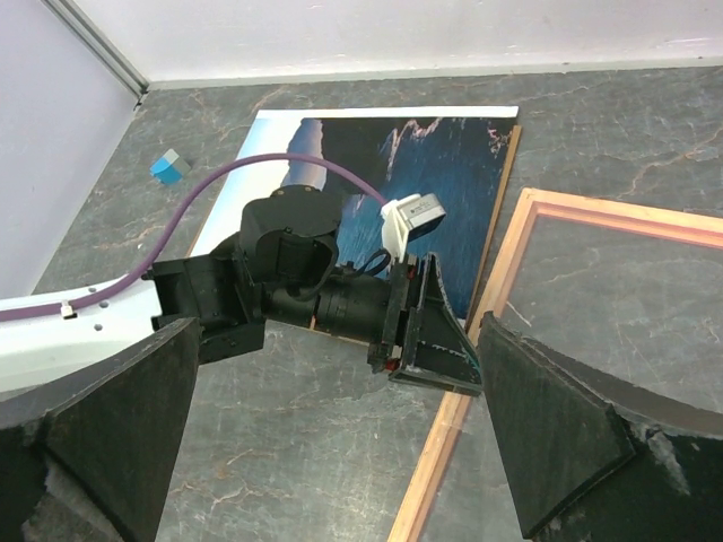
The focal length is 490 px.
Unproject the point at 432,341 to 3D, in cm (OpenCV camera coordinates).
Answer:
(5.4, 5.4, 37.9)

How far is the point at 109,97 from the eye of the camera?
924mm

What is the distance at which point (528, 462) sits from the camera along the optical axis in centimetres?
11.0

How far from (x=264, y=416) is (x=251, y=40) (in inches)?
22.86

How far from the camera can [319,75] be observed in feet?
2.504

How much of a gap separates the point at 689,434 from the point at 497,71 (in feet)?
2.161

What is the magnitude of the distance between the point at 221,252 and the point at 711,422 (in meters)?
0.341

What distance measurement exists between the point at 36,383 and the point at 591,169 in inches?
21.42

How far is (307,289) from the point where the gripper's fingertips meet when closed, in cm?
20.8

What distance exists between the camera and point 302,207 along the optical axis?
0.336 metres

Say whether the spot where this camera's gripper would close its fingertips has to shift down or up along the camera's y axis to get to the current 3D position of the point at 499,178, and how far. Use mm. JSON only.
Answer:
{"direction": "up", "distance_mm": 122}

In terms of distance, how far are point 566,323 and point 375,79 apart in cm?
44.5

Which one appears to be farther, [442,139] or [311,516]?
[442,139]

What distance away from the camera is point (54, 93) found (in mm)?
833

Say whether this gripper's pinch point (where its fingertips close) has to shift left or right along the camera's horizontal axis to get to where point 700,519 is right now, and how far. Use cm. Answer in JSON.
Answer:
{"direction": "right", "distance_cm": 4.9}

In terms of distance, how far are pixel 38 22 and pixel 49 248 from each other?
380 mm

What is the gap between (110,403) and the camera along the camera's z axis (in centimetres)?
9.0

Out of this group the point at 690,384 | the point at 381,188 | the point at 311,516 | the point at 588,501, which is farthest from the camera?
the point at 381,188

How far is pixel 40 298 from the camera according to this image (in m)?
0.319

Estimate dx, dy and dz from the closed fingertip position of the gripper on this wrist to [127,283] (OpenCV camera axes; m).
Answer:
(-0.160, -0.008, 0.192)

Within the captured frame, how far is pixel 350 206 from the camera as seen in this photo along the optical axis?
0.621m

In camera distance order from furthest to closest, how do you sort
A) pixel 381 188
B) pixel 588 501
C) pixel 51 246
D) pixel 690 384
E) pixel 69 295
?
pixel 51 246 > pixel 381 188 > pixel 690 384 > pixel 69 295 > pixel 588 501

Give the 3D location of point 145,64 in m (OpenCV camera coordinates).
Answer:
(-0.413, -0.394, 0.913)

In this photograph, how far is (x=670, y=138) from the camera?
0.522 metres

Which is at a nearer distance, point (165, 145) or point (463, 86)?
point (463, 86)

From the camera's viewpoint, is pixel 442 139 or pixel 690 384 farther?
pixel 442 139

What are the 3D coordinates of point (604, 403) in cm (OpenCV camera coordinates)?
(4.0, 2.2, 8.2)
